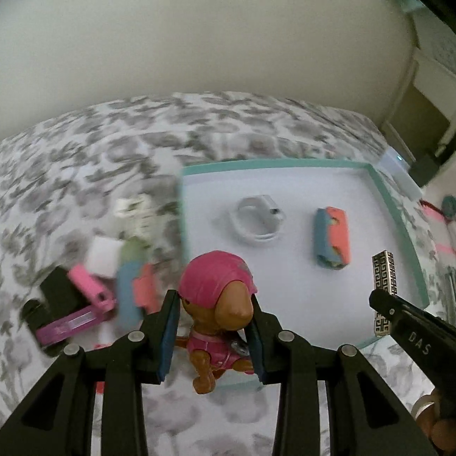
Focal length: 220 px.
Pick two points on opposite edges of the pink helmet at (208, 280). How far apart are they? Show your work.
True span ≈ 3.7 cm
Opposite edges: (178, 291), (247, 267)
Apparent span = sqrt((247 - 178)^2 + (291 - 267)^2) = 73 px
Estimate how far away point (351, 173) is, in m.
0.271
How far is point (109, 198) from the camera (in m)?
0.265
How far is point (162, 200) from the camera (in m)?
0.261
